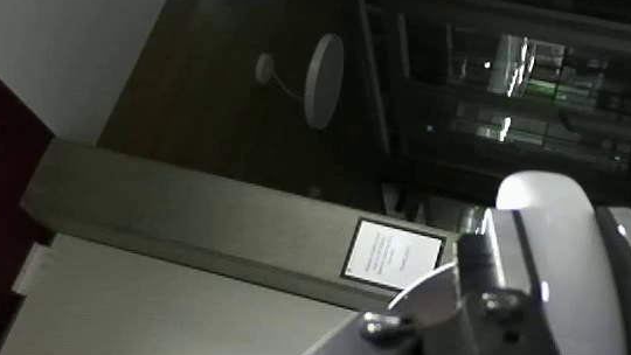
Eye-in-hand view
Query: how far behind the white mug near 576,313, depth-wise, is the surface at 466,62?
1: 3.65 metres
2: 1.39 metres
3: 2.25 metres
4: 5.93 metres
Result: 4
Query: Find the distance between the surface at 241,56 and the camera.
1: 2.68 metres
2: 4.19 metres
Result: 2
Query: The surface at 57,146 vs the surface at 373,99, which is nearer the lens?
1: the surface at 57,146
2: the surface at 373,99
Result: 1
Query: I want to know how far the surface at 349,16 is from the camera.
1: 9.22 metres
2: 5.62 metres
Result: 2
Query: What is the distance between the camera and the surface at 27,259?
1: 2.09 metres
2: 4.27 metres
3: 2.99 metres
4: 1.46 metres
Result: 3
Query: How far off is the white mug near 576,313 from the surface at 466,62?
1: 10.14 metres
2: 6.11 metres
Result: 2
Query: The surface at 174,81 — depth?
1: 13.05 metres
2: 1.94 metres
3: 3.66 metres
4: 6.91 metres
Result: 3
